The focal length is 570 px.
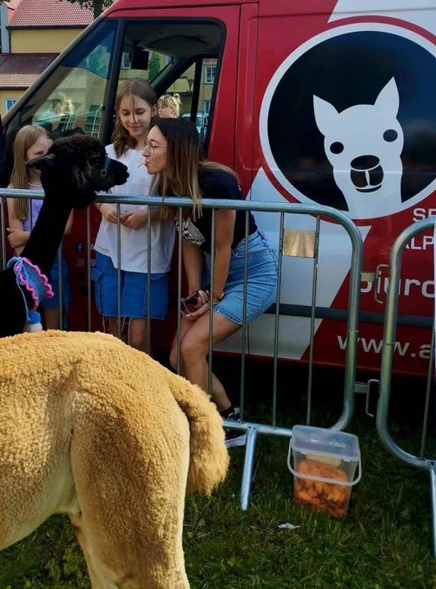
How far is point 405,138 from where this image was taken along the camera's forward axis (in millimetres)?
2951

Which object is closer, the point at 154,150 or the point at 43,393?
the point at 43,393

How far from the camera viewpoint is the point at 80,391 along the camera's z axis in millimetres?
1376

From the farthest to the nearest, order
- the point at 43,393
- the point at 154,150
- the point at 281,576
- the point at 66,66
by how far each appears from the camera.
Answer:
the point at 66,66 > the point at 154,150 > the point at 281,576 > the point at 43,393

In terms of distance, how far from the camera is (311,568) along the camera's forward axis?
7.75 feet

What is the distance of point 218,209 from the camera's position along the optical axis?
283 centimetres

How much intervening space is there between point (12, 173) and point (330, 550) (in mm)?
2654

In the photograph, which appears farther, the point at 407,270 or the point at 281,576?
the point at 407,270

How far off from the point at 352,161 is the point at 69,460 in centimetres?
225

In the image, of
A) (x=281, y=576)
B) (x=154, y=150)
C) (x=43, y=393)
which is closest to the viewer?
(x=43, y=393)

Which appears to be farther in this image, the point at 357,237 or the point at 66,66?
the point at 66,66

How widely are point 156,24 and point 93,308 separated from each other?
5.76 feet

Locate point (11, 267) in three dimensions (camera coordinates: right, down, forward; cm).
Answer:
(-78, -10, 214)

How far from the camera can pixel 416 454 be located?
3.23 metres

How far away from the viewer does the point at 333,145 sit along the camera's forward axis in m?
3.03

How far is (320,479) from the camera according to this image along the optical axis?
2.68 meters

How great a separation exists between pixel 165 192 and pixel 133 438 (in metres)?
1.77

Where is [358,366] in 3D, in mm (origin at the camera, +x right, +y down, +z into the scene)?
(807, 412, 3248)

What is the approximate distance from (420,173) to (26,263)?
2.03 meters

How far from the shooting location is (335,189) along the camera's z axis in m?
3.06

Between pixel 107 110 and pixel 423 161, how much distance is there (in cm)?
187

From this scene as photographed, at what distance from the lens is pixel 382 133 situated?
2961 millimetres

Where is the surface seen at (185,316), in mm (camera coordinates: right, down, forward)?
(-177, 118, 3086)
